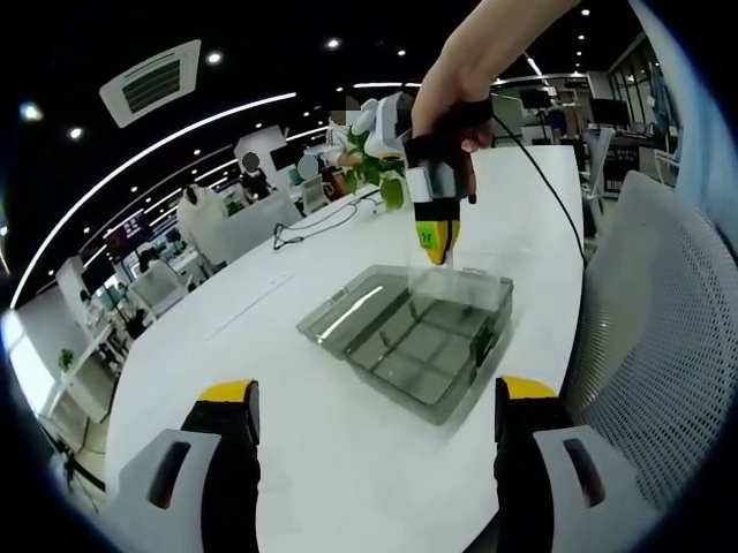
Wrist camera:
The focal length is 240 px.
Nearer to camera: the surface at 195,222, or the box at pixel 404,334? The box at pixel 404,334.
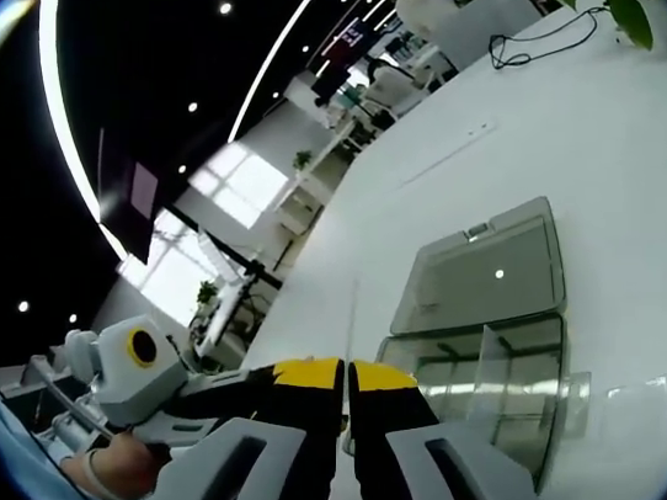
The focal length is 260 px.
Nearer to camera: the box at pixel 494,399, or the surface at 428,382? The box at pixel 494,399.
